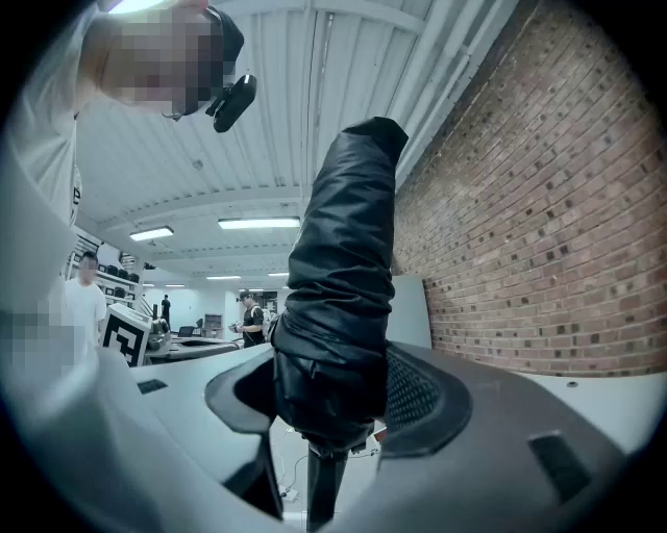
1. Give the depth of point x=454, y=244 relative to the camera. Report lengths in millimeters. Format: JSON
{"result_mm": 1013}
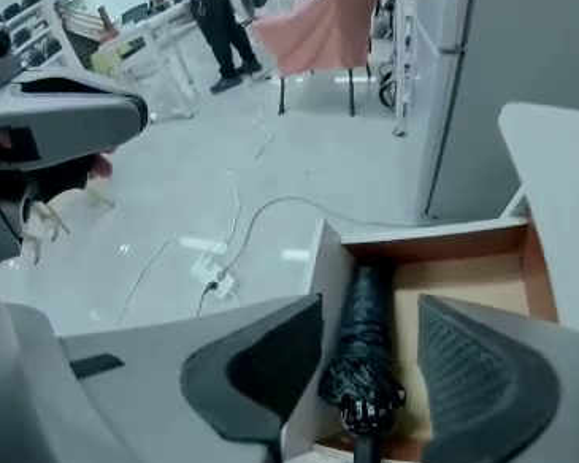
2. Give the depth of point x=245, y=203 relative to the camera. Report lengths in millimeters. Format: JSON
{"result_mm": 1190}
